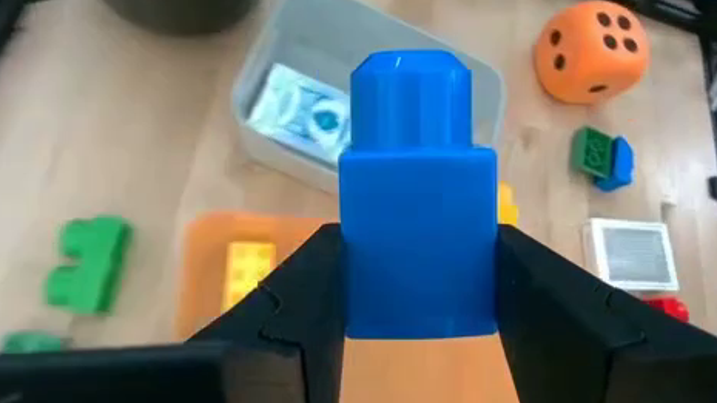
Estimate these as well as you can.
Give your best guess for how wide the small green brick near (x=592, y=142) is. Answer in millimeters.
Approximately 38 millimeters.
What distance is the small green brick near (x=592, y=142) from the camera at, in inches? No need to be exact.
It's roughly 20 inches from the lens.
